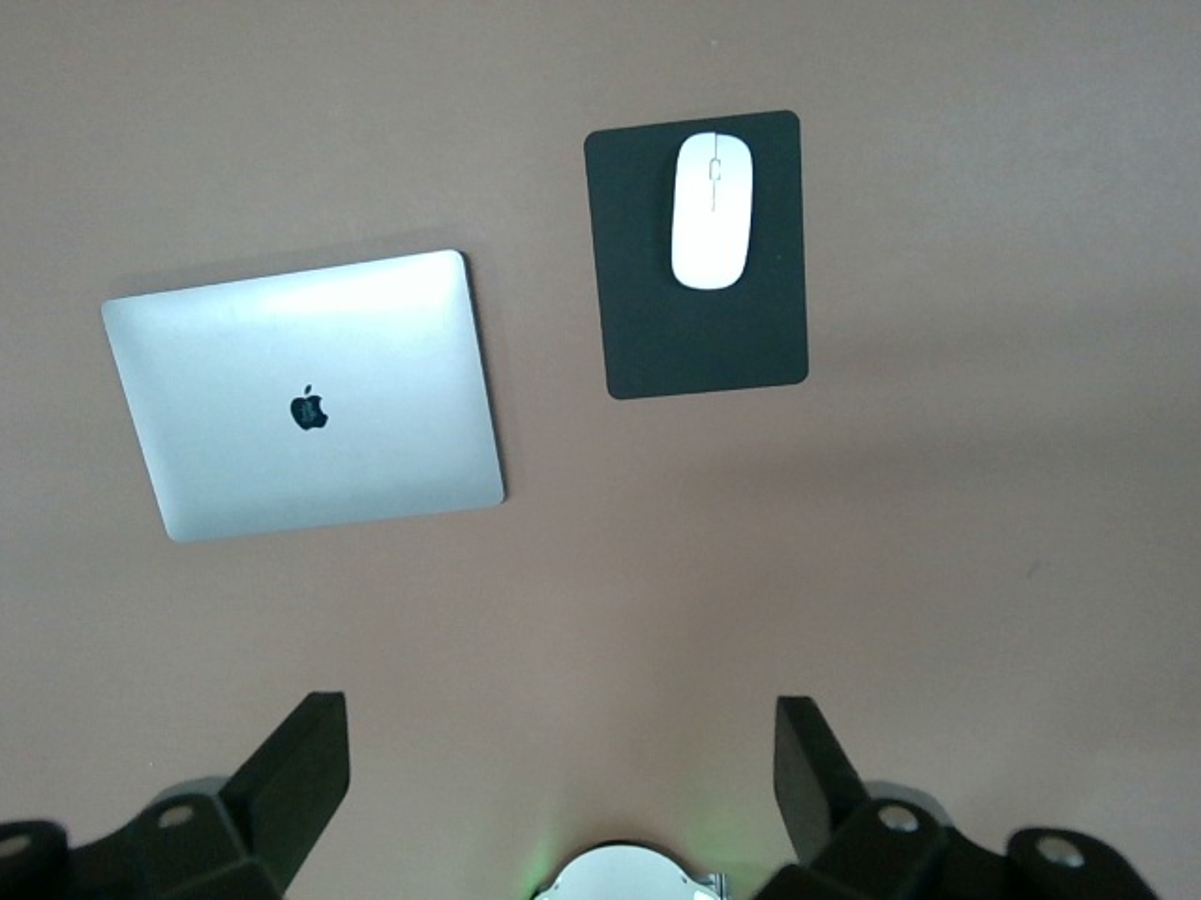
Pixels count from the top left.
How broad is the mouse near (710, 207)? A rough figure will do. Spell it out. Six centimetres.
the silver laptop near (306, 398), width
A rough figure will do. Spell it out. Twenty-one centimetres.
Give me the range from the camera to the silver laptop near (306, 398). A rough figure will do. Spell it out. Sixty centimetres.
